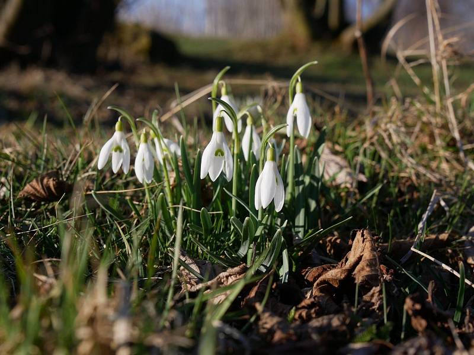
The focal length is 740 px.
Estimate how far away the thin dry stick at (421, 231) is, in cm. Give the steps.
Edges: (437, 191), (402, 263)
Physical span ≈ 4.3 cm
Span in the image = sqrt((437 - 402)^2 + (263 - 191)^2) = 80 px
Distance = focal length * physical span / span in the image = 740 * 4.3 / 80 = 39.8 cm
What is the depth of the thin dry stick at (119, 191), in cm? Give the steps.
Edges: (86, 194), (160, 185)
Physical span ≈ 3.9 cm
Span in the image = sqrt((160 - 86)^2 + (194 - 185)^2) = 75 px
Distance = focal length * physical span / span in the image = 740 * 3.9 / 75 = 38.5 cm
